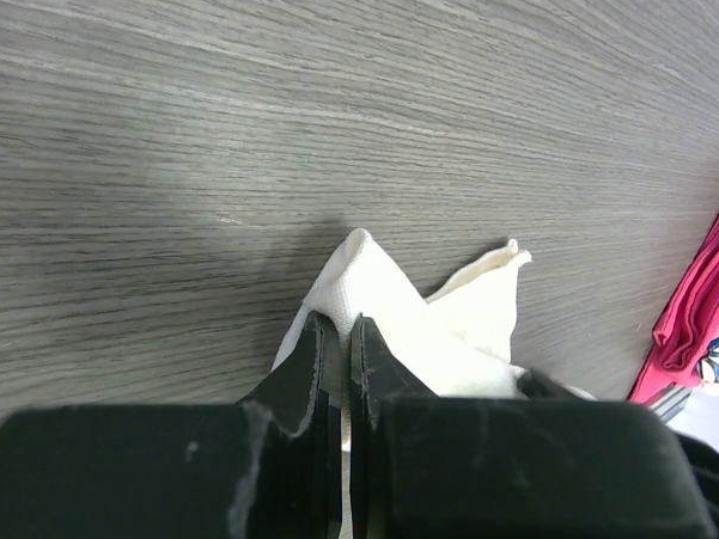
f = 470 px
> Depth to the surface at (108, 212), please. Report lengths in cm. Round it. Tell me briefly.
Measured from the camera, the surface at (108, 212) is 10 centimeters away.
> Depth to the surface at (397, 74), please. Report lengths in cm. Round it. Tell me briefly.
Measured from the camera, the surface at (397, 74) is 14 centimeters away.
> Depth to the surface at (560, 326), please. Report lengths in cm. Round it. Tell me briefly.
Measured from the camera, the surface at (560, 326) is 30 centimeters away.
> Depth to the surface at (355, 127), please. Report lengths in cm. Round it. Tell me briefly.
Measured from the camera, the surface at (355, 127) is 14 centimeters away.
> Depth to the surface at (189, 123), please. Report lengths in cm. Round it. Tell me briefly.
Measured from the camera, the surface at (189, 123) is 11 centimeters away.
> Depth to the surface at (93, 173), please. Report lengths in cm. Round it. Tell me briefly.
Measured from the camera, the surface at (93, 173) is 10 centimeters away.
